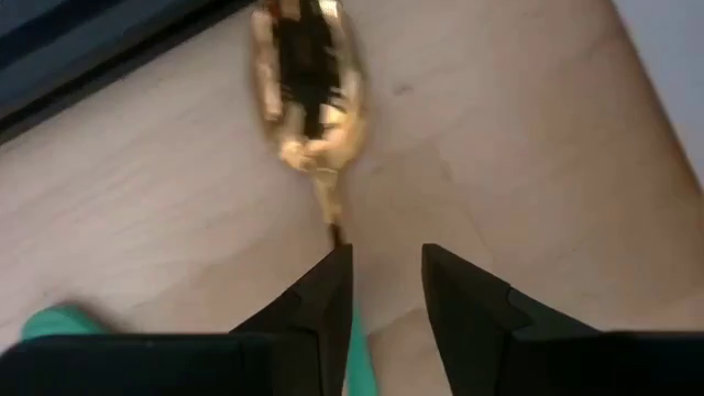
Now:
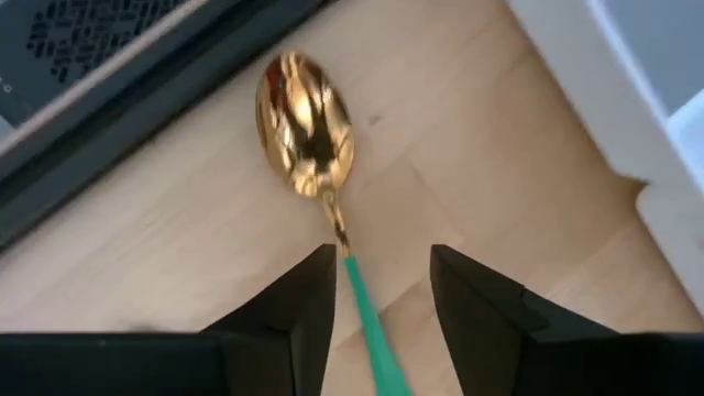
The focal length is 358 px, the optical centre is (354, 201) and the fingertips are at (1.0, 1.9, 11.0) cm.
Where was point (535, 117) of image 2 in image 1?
[609, 117]
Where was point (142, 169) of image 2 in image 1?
[107, 109]
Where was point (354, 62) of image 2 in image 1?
[387, 15]
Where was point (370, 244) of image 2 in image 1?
[369, 246]
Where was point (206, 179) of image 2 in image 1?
[182, 132]
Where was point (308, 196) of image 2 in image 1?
[301, 171]
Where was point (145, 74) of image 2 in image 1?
out of view
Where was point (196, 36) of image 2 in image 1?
out of view
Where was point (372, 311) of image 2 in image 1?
[360, 330]
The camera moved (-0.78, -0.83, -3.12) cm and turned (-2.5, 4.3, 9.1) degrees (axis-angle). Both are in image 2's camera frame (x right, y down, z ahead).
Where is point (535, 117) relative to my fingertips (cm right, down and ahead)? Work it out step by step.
Match in image 1: (609, 117)
Lens distortion: small
With the camera's turn undone = (609, 117) rotated by (2.5, -4.3, -9.1) degrees = (557, 69)
Shift in y = 69 − 117 = -48 px
Pixels from centre = 69 − 201 = -132 px
Depth = (focal length × move down − pixels from centre × move ahead) ÷ shift = (358 × (-0.83) − (-132) × (-3.12)) ÷ (-48) = (-297.14 − 411.84) ÷ (-48) = -708.98 ÷ (-48) = 14.8 cm
Right of the camera = (x − centre x) × depth ÷ focal length = (535 − 354) × 14.8 ÷ 358 = 7.5 cm
Down from the camera = (y − centre y) × depth ÷ focal length = (117 − 201) × 14.8 ÷ 358 = -3.5 cm
From the fingertips = (right, down, depth) − fingertips = (7.5, -3.5, 14.8) − (1.0, 1.9, 11.0) = (6.5, -5.4, 3.8) cm
Between the fingers? no
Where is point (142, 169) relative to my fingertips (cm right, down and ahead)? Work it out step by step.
Match in image 1: (107, 109)
Lens distortion: small
With the camera's turn undone = (107, 109) rotated by (2.5, -4.3, -9.1) degrees = (48, 132)
Shift in x = 48 − 142 = -94 px
Pixels from centre = 48 − 354 = -306 px
Depth = (focal length × move right − pixels from centre × move ahead) ÷ shift = (358 × (-0.78) − (-306) × (-3.12)) ÷ (-94) = (-279.24 − 954.72) ÷ (-94) = -1233.96 ÷ (-94) = 13.1 cm
Right of the camera = (x − centre x) × depth ÷ focal length = (142 − 354) × 13.1 ÷ 358 = -7.8 cm
Down from the camera = (y − centre y) × depth ÷ focal length = (169 − 201) × 13.1 ÷ 358 = -1.2 cm
From the fingertips = (right, down, depth) − fingertips = (-7.8, -1.2, 13.1) − (1.0, 1.9, 11.0) = (-8.8, -3.1, 2.1) cm
Between the fingers? no
